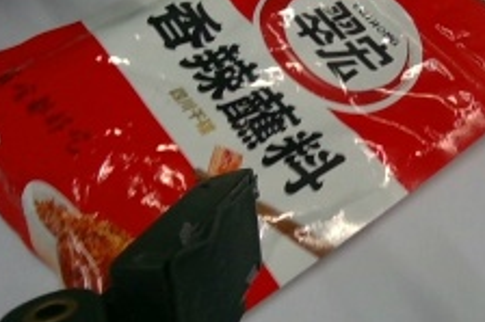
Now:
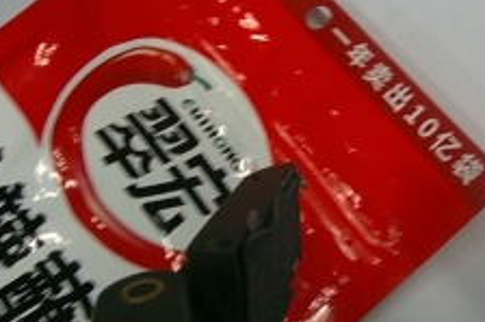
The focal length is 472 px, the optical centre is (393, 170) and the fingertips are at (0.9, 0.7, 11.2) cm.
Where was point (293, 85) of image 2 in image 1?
out of view
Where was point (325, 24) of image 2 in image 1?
out of view
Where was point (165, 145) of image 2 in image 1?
[342, 29]
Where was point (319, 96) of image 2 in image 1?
[448, 6]
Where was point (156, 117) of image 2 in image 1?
[335, 12]
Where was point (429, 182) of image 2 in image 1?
out of view
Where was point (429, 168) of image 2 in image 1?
out of view
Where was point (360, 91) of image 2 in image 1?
[477, 4]
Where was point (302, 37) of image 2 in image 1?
out of view
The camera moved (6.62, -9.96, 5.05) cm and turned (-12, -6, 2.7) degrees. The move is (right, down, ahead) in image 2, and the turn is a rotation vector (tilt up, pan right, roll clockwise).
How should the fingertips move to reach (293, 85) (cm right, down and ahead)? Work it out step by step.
In image 1: out of view, so can't triangulate
Depth ≈ 14.7 cm
Right of the camera = (x - centre x) * depth / focal length = (293 - 393) * 14.7 / 472 = -3.1 cm
Down from the camera = (y - centre y) * depth / focal length = (85 - 170) * 14.7 / 472 = -2.6 cm
From the fingertips = (right, down, depth) - fingertips = (-3.1, -2.6, 14.7) - (0.9, 0.7, 11.2) = (-4.0, -3.3, 3.5) cm
Between the fingers? no
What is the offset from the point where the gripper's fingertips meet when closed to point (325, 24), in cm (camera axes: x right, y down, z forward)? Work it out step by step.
In image 1: out of view, so can't triangulate
Depth ≈ 14.9 cm
Right of the camera = (x - centre x) * depth / focal length = (325 - 393) * 14.9 / 472 = -2.1 cm
Down from the camera = (y - centre y) * depth / focal length = (24 - 170) * 14.9 / 472 = -4.6 cm
From the fingertips = (right, down, depth) - fingertips = (-2.1, -4.6, 14.9) - (0.9, 0.7, 11.2) = (-3.0, -5.3, 3.7) cm
Between the fingers? no
